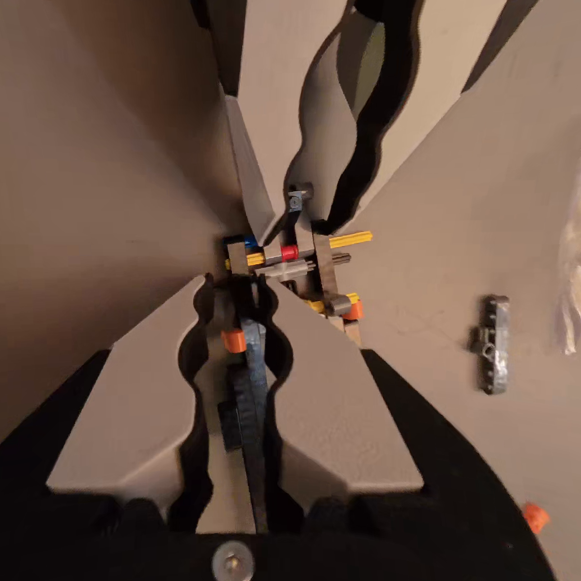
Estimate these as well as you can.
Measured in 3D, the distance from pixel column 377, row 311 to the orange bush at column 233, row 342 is 80 millimeters.
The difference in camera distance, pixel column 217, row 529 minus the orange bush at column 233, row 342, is 26 millimeters.
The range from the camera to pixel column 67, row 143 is 136 millimeters.
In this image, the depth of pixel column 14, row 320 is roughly 135 millimeters.
